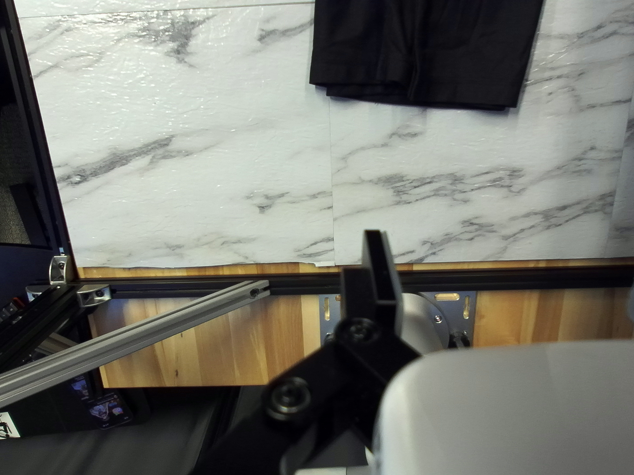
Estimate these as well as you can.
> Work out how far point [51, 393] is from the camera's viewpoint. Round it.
I'd say 0.99 metres.
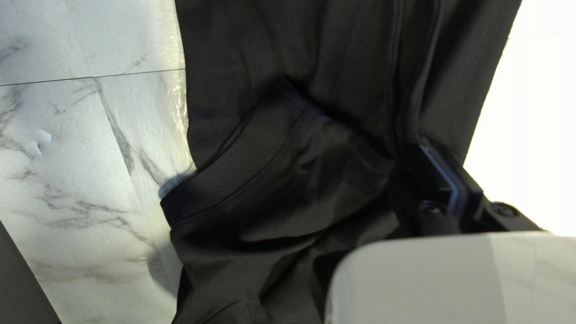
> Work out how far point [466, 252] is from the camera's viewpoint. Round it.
I'd say 0.07 metres.
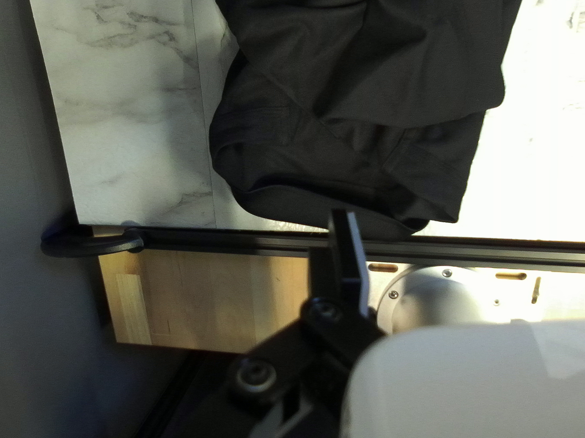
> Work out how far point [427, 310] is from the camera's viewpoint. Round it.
I'd say 0.36 metres.
